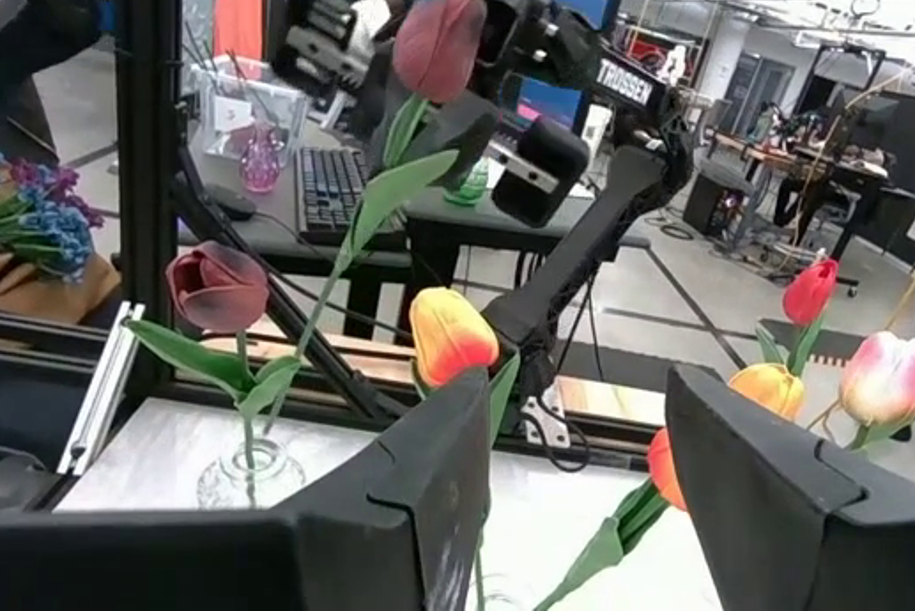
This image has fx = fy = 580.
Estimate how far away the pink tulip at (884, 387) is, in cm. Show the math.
Physical span ≈ 4.4 cm
Opposite edges: (884, 332), (884, 424)
Apparent span = 424 − 332 = 92 px
Distance = focal length × physical span / apparent span = 580 × 4.4 / 92 = 27.7 cm
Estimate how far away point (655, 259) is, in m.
4.264
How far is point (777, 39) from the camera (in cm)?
489.3
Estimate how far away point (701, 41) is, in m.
5.001
